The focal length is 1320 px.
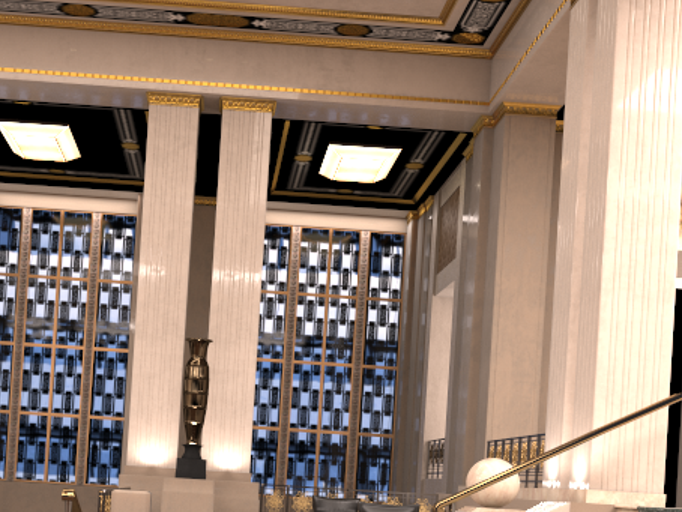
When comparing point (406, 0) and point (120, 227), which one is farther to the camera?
point (120, 227)

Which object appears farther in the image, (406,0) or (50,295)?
(50,295)

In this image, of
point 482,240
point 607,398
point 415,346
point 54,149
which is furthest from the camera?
point 415,346

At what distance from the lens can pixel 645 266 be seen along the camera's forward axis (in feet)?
41.5

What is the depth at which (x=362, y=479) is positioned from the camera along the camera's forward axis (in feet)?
84.5

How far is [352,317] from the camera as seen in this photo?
26268 millimetres

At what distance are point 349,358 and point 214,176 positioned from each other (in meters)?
4.71

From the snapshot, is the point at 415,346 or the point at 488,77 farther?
the point at 415,346

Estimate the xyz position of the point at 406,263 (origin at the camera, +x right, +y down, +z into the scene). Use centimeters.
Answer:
(127, 16, 2633)

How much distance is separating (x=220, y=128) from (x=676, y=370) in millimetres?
11236

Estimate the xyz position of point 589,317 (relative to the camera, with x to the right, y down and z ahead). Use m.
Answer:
(2.36, 0.60, 12.84)

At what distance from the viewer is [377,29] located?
18.8 meters

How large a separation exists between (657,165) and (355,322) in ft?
45.5

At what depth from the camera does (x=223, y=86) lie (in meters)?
19.0

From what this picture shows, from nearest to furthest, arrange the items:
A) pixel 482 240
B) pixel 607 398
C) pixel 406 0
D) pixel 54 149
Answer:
pixel 607 398 < pixel 406 0 < pixel 482 240 < pixel 54 149

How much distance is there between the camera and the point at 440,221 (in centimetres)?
2407

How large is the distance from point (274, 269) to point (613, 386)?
47.3 feet

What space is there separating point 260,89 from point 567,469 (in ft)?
26.3

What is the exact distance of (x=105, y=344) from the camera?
2571 centimetres

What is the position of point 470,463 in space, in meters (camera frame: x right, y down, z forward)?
(1.84, 2.91, 18.64)

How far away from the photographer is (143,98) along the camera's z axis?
63.5 ft

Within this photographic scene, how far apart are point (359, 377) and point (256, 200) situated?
7.92m

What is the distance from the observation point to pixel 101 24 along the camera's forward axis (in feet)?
62.2
